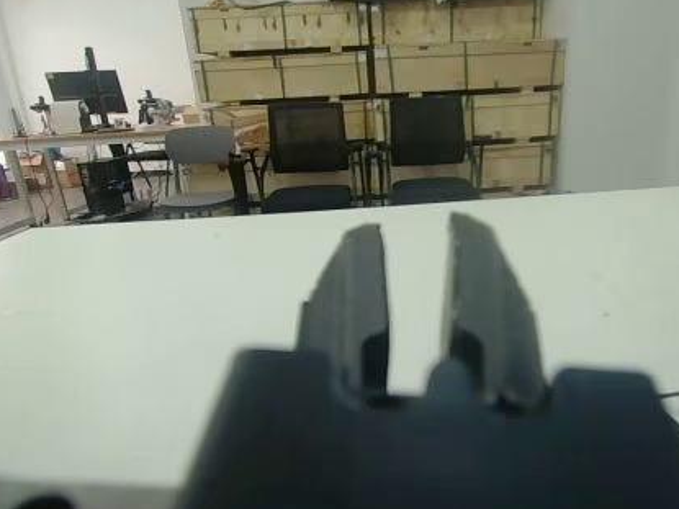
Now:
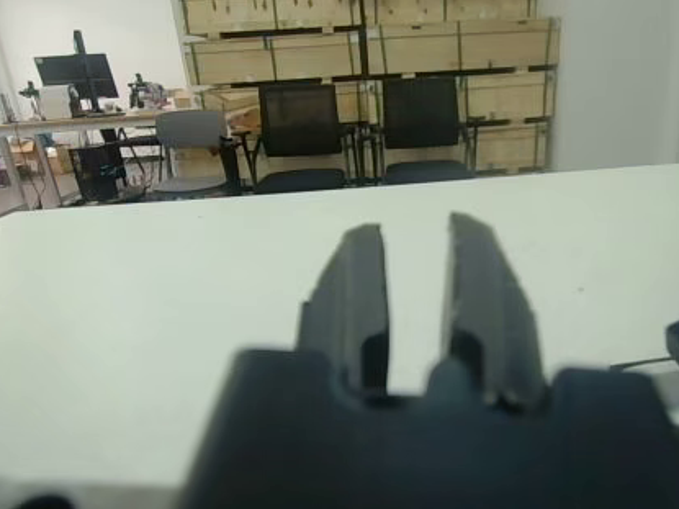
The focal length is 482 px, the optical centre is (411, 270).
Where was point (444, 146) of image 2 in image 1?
[450, 164]
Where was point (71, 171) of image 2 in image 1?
[79, 184]
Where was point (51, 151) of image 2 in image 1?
[59, 165]
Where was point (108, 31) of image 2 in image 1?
[121, 47]
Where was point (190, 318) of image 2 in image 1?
[213, 339]
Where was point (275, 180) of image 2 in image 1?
[283, 196]
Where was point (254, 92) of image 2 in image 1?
[263, 109]
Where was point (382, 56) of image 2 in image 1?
[389, 75]
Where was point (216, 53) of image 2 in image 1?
[226, 71]
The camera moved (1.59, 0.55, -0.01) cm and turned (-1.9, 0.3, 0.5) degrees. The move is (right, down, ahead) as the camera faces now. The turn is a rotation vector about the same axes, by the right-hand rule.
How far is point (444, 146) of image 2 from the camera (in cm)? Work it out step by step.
In image 1: (450, 164)
Lens distortion: small
Without the rotation = (450, 164) rotated by (1.9, -0.3, -0.5) degrees = (447, 147)
Shift in x = 447 - 444 = 3 px, too small to triangulate
Depth by eye: about 282.7 cm
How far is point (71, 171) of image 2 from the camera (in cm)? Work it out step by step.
In image 1: (79, 184)
Lens distortion: small
Without the rotation = (79, 184) rotated by (1.9, -0.3, -0.5) degrees = (72, 170)
Shift in x = 72 - 71 = 1 px, too small to triangulate
Depth by eye: about 351.5 cm
